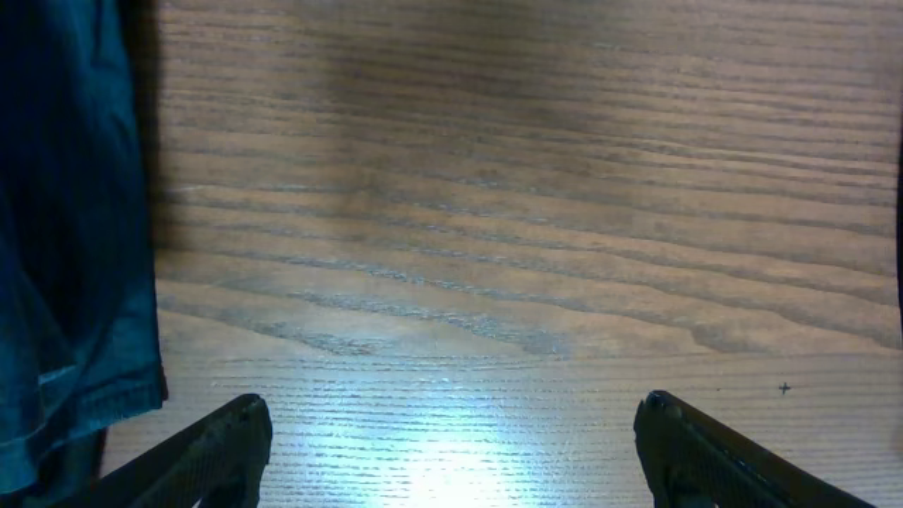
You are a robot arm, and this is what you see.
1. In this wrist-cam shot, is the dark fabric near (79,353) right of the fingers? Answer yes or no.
no
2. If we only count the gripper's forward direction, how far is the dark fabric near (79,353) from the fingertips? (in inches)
about 2.3 inches
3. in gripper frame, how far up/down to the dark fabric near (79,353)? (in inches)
down 1.2 inches
